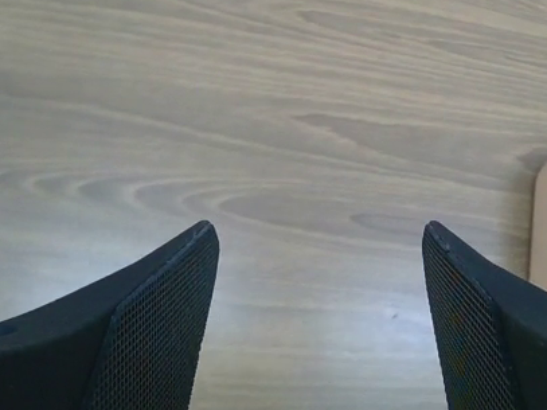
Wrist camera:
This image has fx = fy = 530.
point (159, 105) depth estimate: 0.392 meters
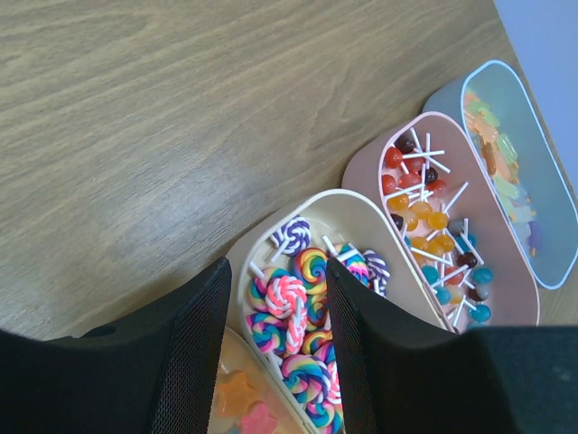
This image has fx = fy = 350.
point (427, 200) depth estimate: 0.267 meters
